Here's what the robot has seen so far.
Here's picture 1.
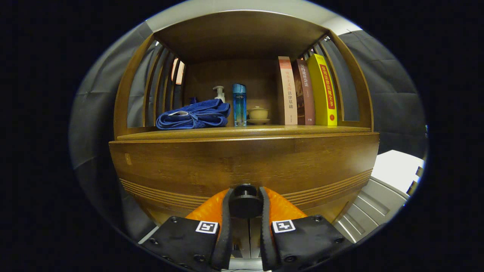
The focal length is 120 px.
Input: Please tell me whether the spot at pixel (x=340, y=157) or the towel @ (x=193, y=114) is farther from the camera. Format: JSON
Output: {"result": "towel @ (x=193, y=114)"}
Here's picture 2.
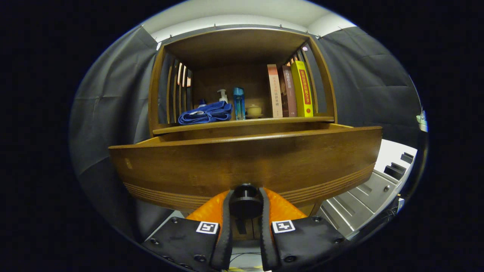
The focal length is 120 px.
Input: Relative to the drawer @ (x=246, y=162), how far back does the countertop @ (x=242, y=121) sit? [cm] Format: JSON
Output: {"result_cm": 15.4}
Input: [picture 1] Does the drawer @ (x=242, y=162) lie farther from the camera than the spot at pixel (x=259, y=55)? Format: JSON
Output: {"result": false}
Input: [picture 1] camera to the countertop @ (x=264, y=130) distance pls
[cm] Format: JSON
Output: {"result_cm": 15.6}
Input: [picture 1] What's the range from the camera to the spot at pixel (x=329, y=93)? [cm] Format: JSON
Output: {"result_cm": 27.0}
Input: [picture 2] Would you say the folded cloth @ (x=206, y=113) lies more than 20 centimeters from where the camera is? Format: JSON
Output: {"result": true}
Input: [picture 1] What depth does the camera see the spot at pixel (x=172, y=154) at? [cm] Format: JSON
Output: {"result_cm": 14.8}
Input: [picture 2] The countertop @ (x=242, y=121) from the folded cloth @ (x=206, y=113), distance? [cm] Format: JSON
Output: {"result_cm": 16.3}
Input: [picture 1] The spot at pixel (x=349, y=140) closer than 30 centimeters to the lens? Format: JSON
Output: {"result": true}
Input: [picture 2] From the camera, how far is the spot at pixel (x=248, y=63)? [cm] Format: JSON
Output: {"result_cm": 58.5}
